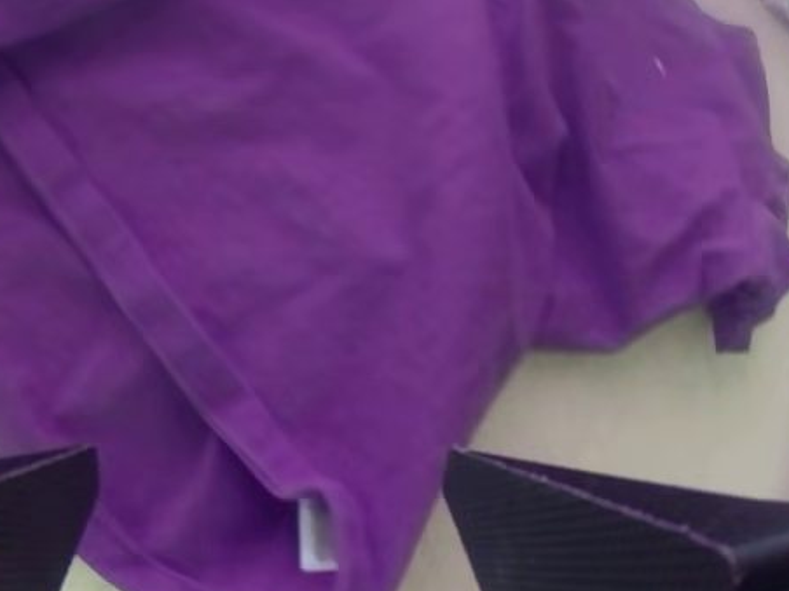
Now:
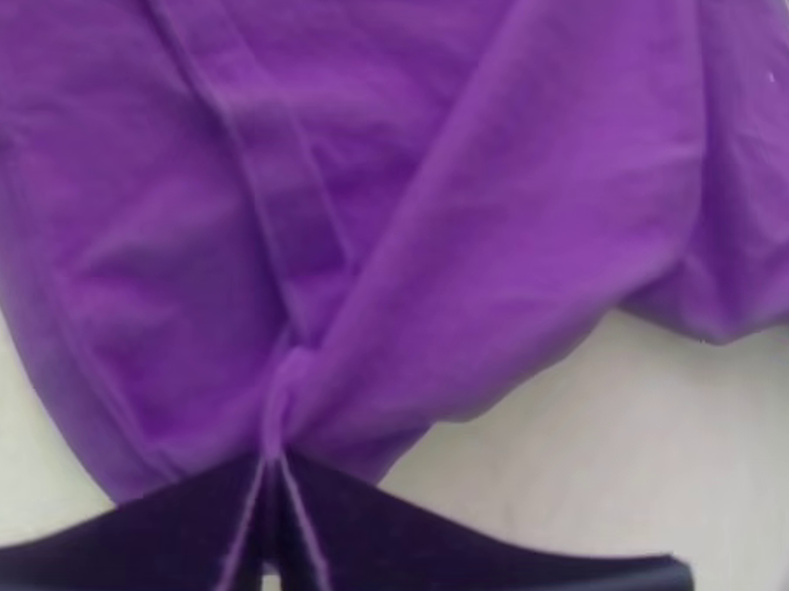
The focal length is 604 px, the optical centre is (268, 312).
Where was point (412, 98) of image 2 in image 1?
[275, 233]
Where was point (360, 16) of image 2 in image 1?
[221, 172]
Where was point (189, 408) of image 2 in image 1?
[142, 513]
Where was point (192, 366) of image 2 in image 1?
[139, 483]
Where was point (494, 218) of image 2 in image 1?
[356, 321]
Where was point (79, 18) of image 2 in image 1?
[1, 232]
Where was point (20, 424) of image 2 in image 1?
hidden
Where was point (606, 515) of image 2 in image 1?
hidden
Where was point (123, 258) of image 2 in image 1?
[73, 415]
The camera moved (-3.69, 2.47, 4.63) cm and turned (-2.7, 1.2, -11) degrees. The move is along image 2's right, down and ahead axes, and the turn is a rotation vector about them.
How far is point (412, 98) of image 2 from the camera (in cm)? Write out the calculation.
In image 1: (275, 233)
Lens distortion: too large to triangulate
Depth ≈ 16.2 cm
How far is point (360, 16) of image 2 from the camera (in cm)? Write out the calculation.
In image 1: (221, 172)
Lens distortion: too large to triangulate
Depth ≈ 16.0 cm
